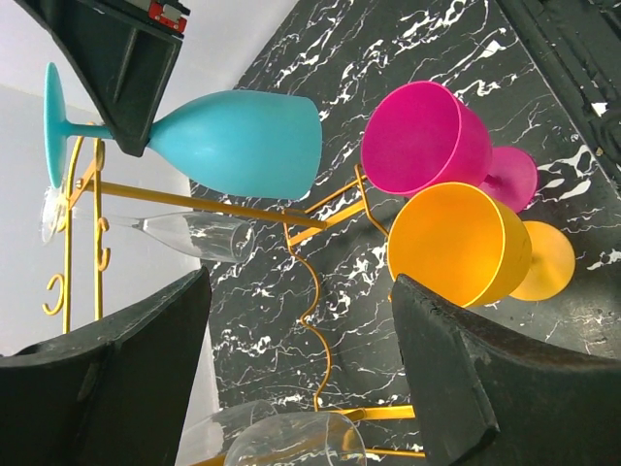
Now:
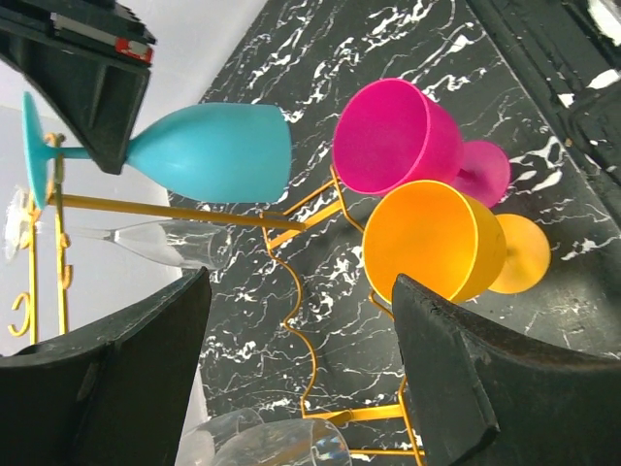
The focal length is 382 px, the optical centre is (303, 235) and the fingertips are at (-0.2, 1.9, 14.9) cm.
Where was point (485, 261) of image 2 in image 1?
[510, 266]
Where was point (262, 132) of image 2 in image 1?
[293, 125]
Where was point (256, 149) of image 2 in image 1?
[289, 145]
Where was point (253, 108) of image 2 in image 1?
[286, 98]
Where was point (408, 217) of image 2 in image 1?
[434, 219]
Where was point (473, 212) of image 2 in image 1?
[502, 216]
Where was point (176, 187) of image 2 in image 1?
[196, 176]
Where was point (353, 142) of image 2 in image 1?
[382, 142]
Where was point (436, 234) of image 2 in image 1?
[460, 237]
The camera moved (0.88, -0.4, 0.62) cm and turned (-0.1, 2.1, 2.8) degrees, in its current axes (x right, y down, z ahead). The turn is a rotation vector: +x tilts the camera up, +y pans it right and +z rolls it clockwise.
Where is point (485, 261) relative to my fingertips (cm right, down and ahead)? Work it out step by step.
Same point in image 1: (510, 266)
Lens distortion: small
Without the rotation = (510, 266) rotated by (0.1, -2.1, -2.8) degrees = (493, 255)
Disparity in x = 493 - 485 = 8 px, too small to triangulate
Depth ≈ 23.0 cm
Right of the camera = (x - centre x) * depth / focal length = (485 - 303) * 23.0 / 382 = 11.0 cm
Down from the camera = (y - centre y) * depth / focal length = (261 - 235) * 23.0 / 382 = 1.6 cm
Offset = (right, down, depth) - fingertips = (11.0, 1.6, 23.0) - (-0.2, 1.9, 14.9) = (11.2, -0.3, 8.1) cm
Between the fingers? no
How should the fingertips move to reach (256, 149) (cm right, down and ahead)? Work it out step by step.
Same point in image 1: (289, 145)
Lens distortion: small, but there's too little parallax to triangulate reliably
Depth ≈ 25.9 cm
Right of the camera = (x - centre x) * depth / focal length = (256 - 303) * 25.9 / 382 = -3.2 cm
Down from the camera = (y - centre y) * depth / focal length = (149 - 235) * 25.9 / 382 = -5.8 cm
Offset = (right, down, depth) - fingertips = (-3.2, -5.8, 25.9) - (-0.2, 1.9, 14.9) = (-3.0, -7.7, 11.0) cm
Between the fingers? no
